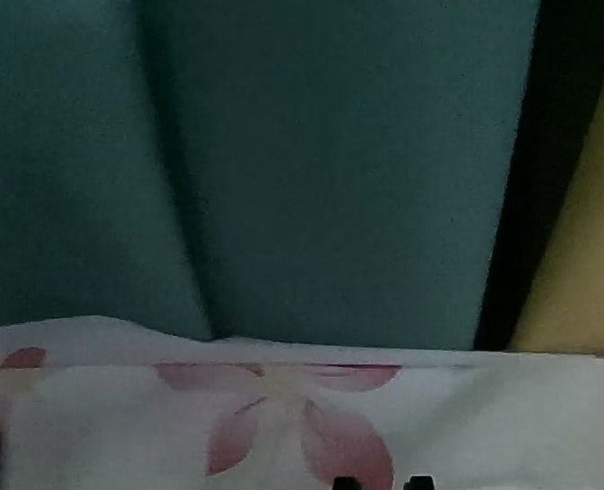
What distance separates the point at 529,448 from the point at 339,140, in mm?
approximately 123 millimeters
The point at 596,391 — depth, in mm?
approximately 193 millimeters
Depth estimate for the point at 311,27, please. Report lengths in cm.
approximately 13.2 centimeters
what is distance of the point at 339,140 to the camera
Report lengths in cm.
approximately 15.5 centimeters
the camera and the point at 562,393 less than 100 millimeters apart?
no
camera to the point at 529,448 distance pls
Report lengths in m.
approximately 0.172 meters
